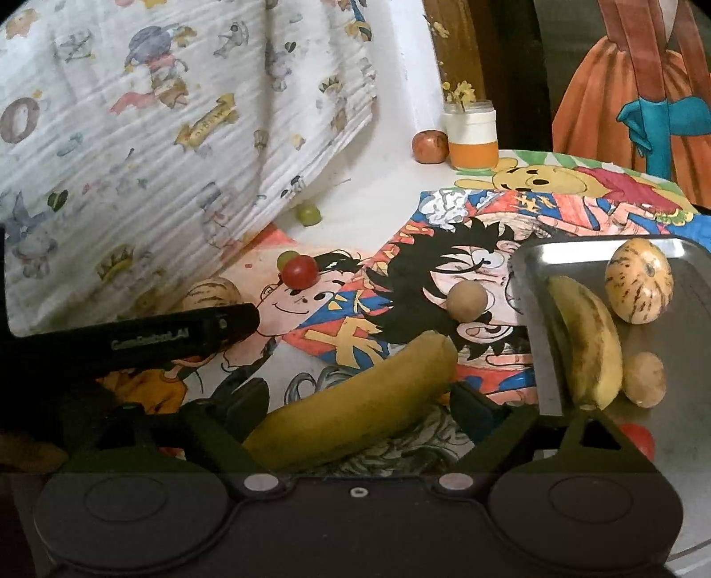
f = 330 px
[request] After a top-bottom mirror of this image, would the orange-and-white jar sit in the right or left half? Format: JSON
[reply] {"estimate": "right"}
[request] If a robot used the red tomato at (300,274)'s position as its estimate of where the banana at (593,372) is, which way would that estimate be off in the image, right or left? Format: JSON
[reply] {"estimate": "left"}
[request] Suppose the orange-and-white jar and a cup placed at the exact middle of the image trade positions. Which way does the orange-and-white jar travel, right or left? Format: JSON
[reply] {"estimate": "left"}
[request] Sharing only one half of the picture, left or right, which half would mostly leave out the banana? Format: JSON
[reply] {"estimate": "left"}
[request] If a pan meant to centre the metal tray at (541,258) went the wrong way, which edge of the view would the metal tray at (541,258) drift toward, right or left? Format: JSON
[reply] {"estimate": "right"}
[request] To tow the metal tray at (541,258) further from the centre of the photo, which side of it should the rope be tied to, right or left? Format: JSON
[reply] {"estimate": "right"}
